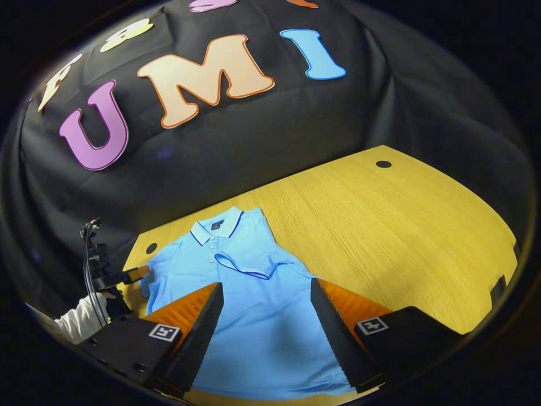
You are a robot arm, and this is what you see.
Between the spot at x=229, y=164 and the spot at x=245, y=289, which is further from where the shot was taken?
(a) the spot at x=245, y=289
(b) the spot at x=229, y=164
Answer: b
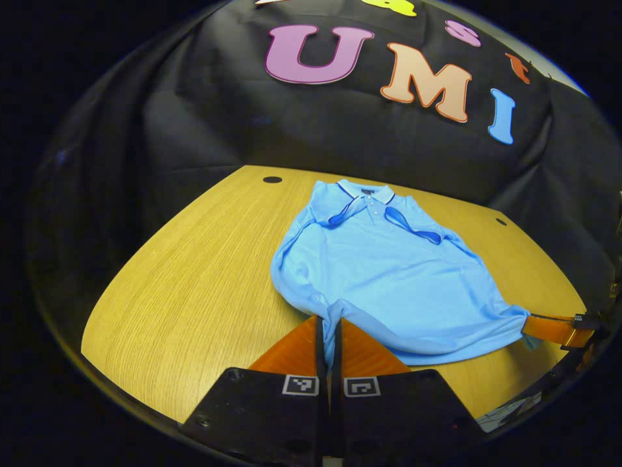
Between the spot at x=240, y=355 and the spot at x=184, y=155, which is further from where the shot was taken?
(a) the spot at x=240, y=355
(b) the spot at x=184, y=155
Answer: b
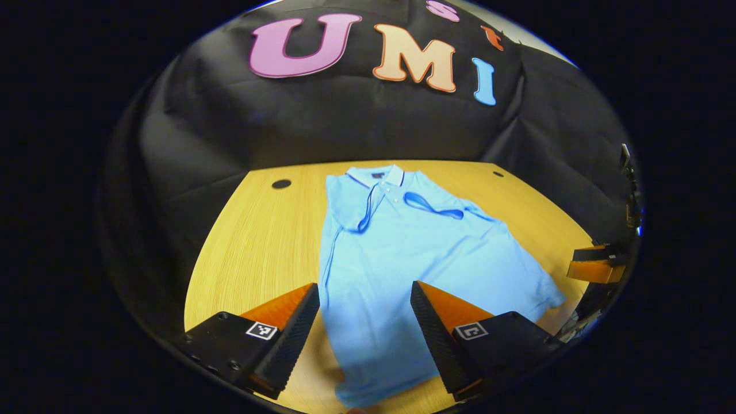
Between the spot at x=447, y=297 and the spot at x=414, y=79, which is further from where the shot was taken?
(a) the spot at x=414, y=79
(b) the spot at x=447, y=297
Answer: a
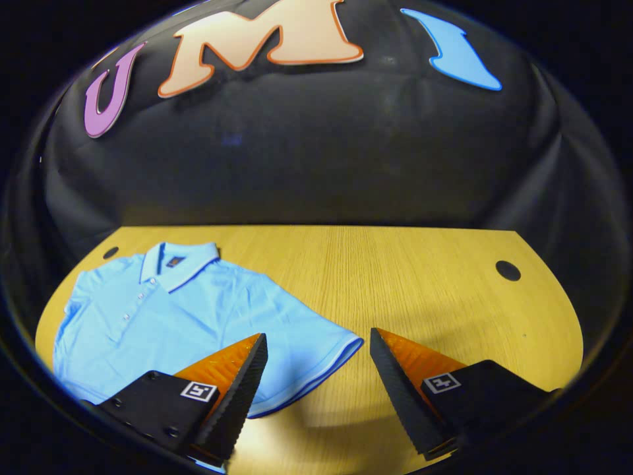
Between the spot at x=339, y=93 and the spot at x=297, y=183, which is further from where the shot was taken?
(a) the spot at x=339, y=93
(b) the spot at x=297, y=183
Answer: b
